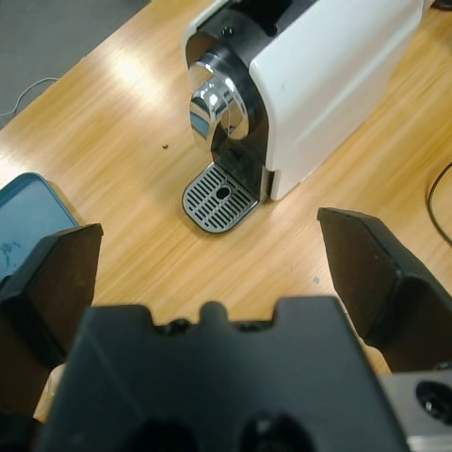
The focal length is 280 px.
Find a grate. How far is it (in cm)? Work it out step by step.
Location: (217, 202)
Edges: (193, 181), (238, 221)
Span in the image = √((238 - 193)² + (221 - 181)²) = 60 px
True span ≈ 8.1 cm
Distance from the camera = focal length × true span / span in the image = 280 × 8.1 / 60 = 37.8 cm
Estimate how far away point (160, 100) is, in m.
0.437
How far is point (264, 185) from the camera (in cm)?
31.3
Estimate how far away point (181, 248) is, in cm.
37.7
